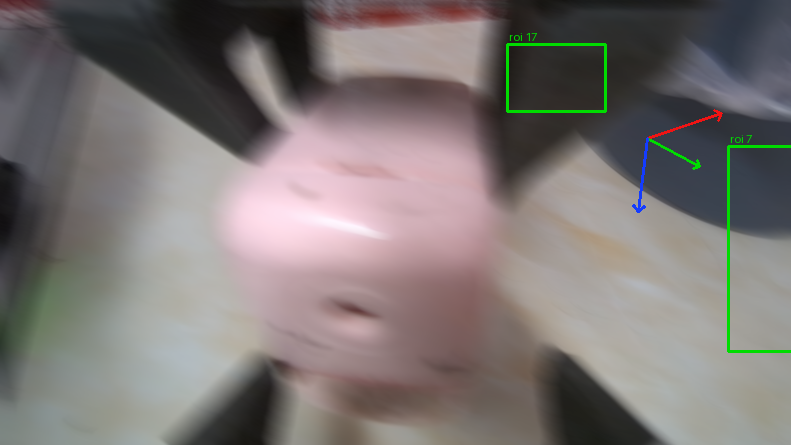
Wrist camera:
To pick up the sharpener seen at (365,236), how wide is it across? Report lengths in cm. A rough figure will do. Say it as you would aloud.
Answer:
Five centimetres
